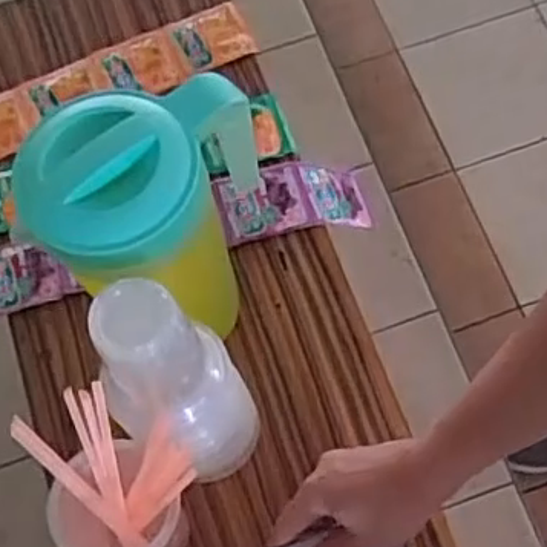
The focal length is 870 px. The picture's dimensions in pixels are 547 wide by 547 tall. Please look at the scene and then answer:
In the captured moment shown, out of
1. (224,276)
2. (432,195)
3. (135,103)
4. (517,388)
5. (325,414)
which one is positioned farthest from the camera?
(432,195)

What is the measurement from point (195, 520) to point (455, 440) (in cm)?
24.9

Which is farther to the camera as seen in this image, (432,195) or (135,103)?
(432,195)

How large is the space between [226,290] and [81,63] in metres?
0.303

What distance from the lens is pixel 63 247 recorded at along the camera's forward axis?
1.835 ft

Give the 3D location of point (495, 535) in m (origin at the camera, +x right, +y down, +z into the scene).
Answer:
(0.337, 0.398, 1.281)

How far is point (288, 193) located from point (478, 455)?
35.7 centimetres

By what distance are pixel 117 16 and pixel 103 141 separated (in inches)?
16.83

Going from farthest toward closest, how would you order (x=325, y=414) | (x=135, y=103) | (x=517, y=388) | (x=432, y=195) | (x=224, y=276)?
(x=432, y=195) → (x=224, y=276) → (x=325, y=414) → (x=135, y=103) → (x=517, y=388)

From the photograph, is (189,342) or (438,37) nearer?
(189,342)

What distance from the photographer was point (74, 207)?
563 millimetres

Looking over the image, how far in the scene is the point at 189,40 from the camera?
0.905 meters

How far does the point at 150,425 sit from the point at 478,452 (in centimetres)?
22.2

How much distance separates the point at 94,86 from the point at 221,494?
0.437 metres

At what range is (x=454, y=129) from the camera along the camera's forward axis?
1635 mm

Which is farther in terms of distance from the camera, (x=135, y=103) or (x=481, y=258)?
(x=481, y=258)

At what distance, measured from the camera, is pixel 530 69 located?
5.497 feet

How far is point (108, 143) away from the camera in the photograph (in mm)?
575

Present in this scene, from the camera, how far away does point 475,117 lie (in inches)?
64.77

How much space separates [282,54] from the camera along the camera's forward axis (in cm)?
162.4

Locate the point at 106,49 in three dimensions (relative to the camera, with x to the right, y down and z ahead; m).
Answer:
(-0.166, -0.223, 0.913)

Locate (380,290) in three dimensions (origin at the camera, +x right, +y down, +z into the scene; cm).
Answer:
(17.2, 2.7, 138.8)

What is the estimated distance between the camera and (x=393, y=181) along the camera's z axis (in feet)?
5.187
